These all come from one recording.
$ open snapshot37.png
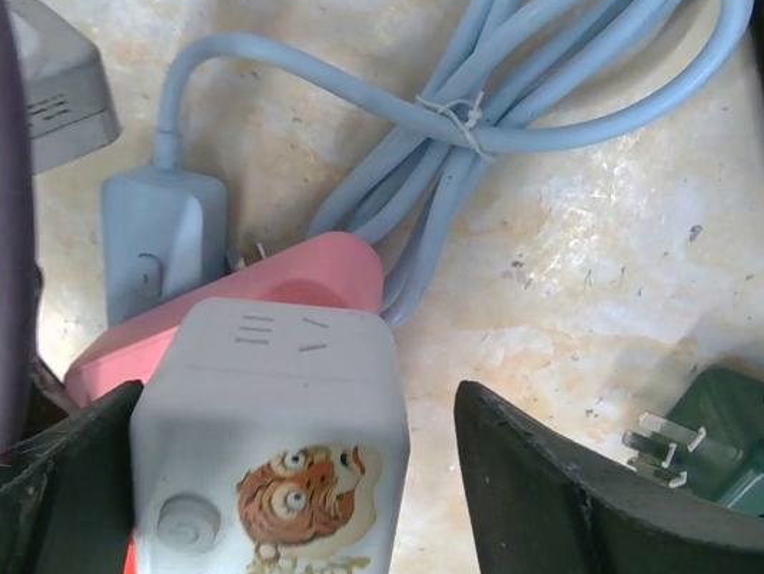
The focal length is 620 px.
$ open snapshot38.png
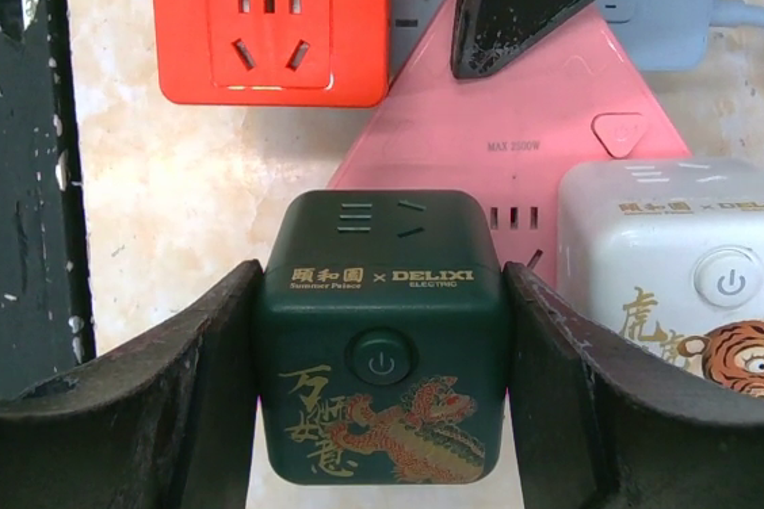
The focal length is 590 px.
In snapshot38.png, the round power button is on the right.
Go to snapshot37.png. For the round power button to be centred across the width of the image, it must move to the right.
